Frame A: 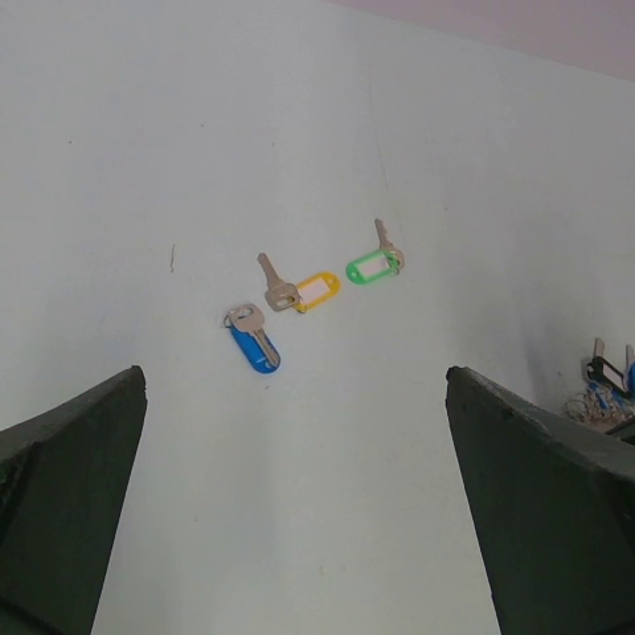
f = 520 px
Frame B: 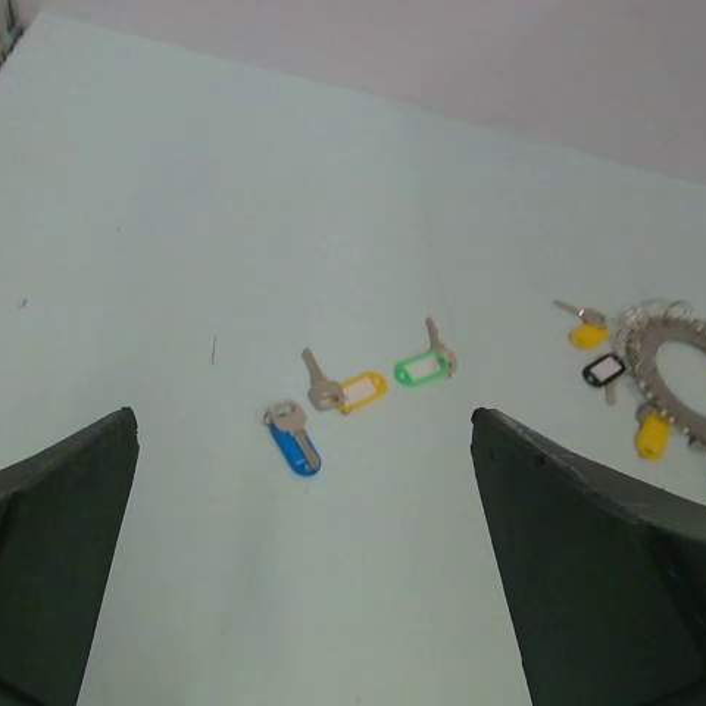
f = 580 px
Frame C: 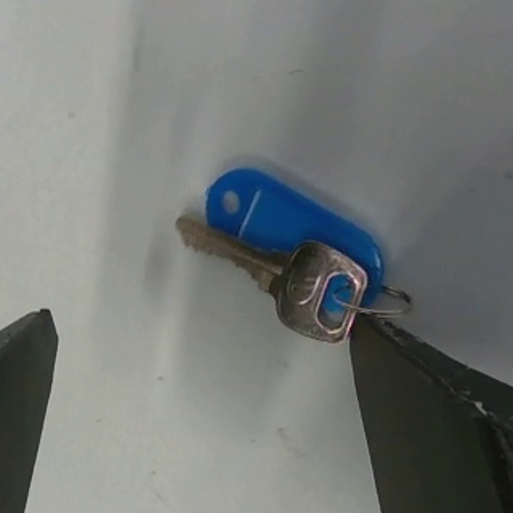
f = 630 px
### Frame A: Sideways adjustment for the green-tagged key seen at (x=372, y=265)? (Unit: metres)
0.065 m to the right.

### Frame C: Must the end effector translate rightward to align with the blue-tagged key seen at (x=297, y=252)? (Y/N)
Y.

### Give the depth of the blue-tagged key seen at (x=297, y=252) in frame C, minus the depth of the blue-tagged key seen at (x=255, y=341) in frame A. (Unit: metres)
-0.226 m.

